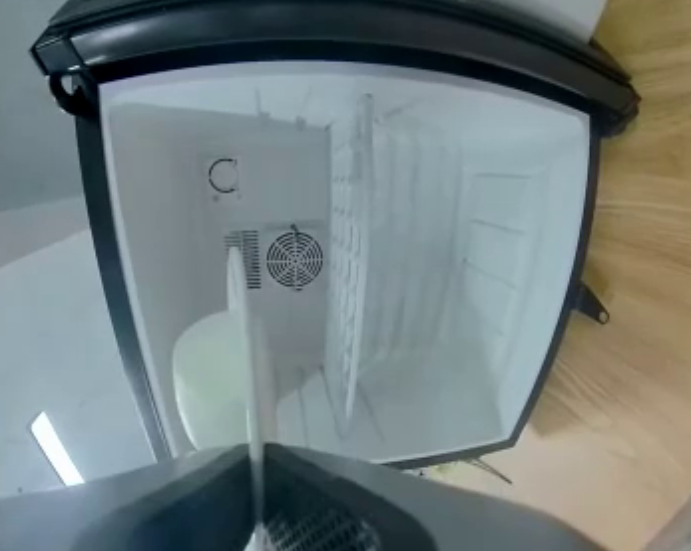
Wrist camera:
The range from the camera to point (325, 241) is 42.6 centimeters.
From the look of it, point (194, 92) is 17.5 centimeters from the camera.
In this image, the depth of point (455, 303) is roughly 46.8 centimeters.
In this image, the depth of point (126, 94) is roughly 15.0 centimeters.
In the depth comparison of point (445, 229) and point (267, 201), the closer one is point (267, 201).
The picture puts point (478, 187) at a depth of 40.7 centimeters.
